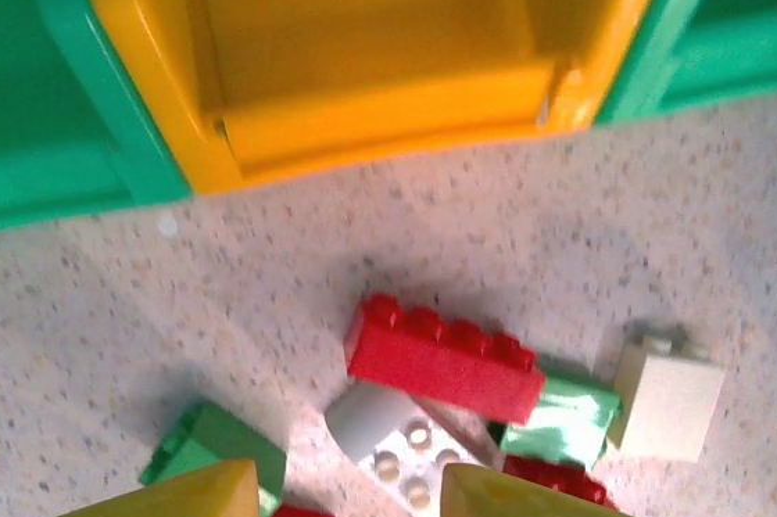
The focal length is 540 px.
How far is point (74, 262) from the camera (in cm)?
19.5
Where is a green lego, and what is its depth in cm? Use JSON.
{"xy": [565, 431], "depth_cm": 19.9}
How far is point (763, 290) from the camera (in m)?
0.206
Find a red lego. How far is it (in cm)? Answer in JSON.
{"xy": [454, 363], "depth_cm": 17.5}
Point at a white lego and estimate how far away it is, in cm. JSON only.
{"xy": [669, 391], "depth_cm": 19.7}
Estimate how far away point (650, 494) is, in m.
0.223
